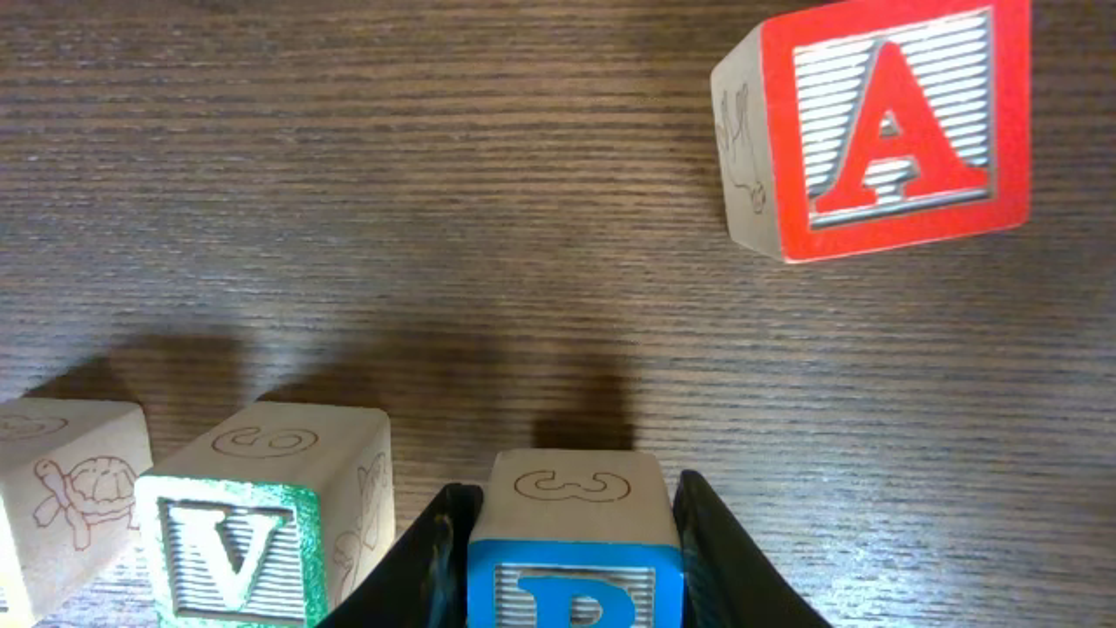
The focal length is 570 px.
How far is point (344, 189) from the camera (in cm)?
10.6
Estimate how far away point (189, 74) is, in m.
0.104
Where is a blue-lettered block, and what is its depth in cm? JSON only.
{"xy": [576, 555], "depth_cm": 7.5}
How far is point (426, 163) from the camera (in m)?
0.104
